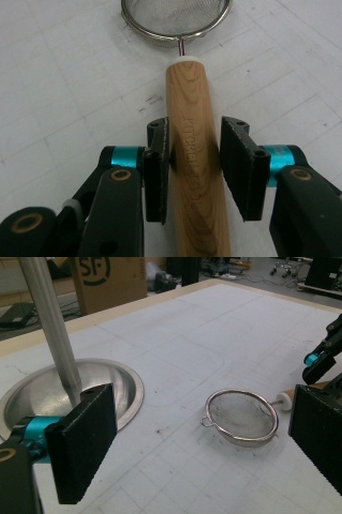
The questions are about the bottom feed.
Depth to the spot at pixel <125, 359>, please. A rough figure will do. Close to 32 cm.
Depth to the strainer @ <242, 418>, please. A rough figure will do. Close to 24 cm.
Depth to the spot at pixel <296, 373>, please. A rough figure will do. Close to 30 cm.
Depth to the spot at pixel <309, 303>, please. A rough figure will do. Close to 56 cm.
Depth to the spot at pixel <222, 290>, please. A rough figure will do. Close to 58 cm.
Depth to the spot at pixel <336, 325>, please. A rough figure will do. Close to 25 cm.
